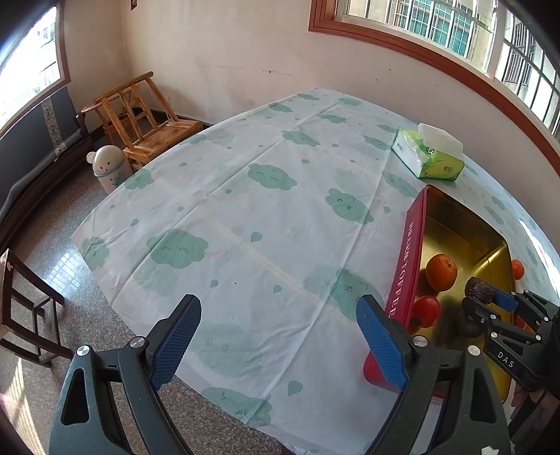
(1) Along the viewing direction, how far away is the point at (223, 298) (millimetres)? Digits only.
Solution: 179
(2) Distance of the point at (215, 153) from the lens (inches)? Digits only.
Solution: 11.9
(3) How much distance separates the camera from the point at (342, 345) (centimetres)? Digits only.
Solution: 16.0
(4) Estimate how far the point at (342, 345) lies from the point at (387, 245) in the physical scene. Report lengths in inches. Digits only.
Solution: 4.9
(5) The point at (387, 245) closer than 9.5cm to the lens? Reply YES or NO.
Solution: NO
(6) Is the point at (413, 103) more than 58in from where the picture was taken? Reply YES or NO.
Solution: NO
